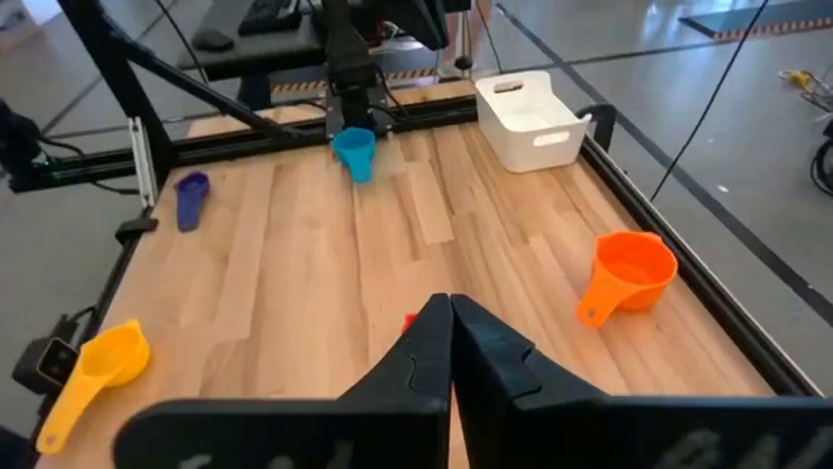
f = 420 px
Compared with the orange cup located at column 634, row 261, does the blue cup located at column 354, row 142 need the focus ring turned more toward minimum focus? No.
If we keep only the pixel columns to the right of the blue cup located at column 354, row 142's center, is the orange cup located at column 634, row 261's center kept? Yes.
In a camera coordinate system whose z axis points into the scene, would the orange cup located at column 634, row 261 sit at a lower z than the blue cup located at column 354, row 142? Yes.
